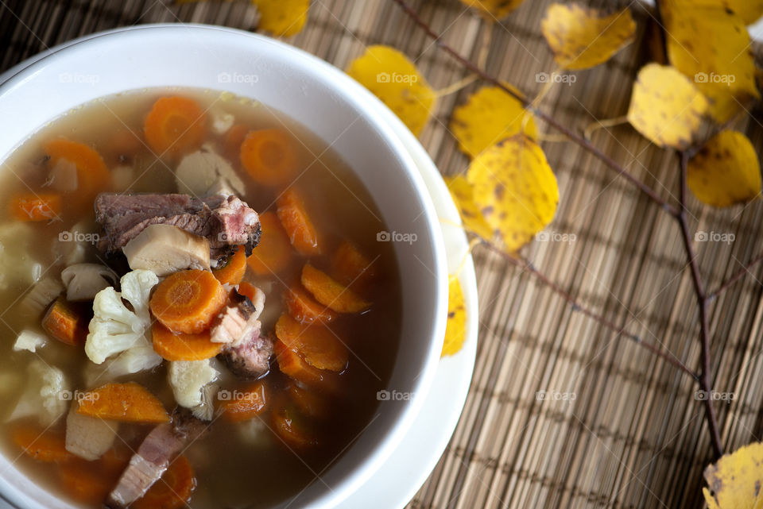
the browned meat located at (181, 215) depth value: 28.4 cm
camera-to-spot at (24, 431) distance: 27.6 cm
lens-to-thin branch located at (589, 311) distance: 34.1 cm
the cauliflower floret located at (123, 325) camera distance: 27.9 cm
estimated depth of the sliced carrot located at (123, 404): 27.9 cm
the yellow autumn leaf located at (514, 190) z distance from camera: 33.0 cm
